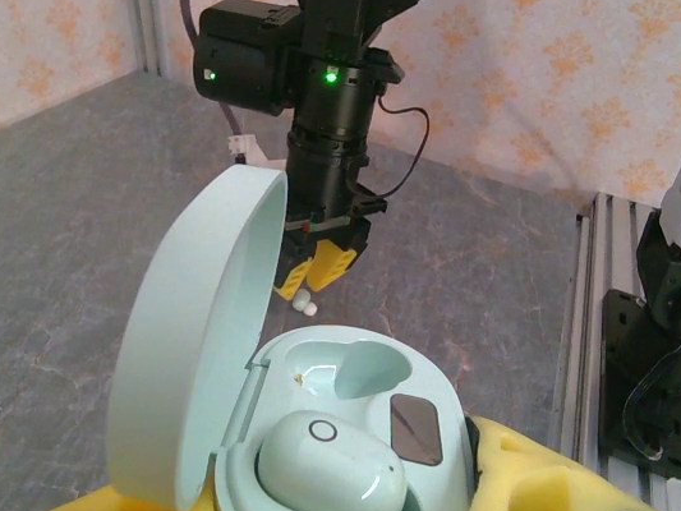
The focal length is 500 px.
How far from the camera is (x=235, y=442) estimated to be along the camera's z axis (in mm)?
72

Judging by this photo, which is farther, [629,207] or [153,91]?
[153,91]

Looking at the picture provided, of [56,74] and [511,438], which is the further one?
[56,74]

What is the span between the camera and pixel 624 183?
673 mm

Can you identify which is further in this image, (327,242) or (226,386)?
(327,242)

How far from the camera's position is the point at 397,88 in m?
0.723

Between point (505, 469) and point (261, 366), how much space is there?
43 millimetres

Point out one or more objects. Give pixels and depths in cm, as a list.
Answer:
- mint charging case (441,505): 6.9 cm
- earbud (304,303): 44.9 cm

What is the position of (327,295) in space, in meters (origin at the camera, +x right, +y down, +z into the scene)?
(-0.012, 0.038, 0.476)

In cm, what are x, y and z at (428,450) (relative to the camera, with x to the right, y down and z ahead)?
(1.4, 3.1, 7.8)

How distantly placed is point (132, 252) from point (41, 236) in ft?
0.303

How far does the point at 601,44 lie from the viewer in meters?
0.597

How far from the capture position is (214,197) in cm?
6.9

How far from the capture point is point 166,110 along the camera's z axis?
724 millimetres

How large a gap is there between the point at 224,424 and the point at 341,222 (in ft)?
1.056

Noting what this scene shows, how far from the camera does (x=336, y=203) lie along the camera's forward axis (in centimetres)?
38.0

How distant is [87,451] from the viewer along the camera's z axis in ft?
1.092

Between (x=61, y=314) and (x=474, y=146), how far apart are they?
1.855 feet
